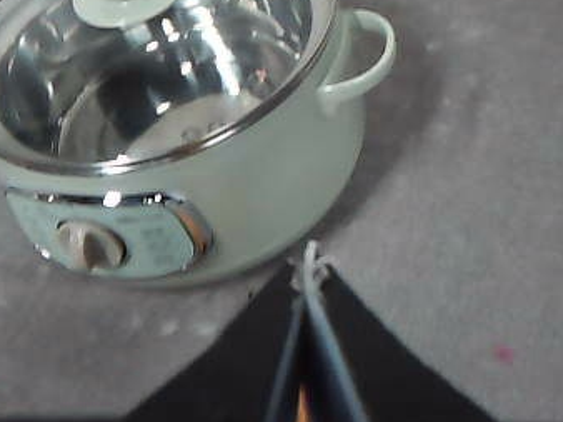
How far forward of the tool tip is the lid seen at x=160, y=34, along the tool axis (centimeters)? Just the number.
42
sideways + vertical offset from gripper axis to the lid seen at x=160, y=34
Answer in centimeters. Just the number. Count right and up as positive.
(-11, -6)
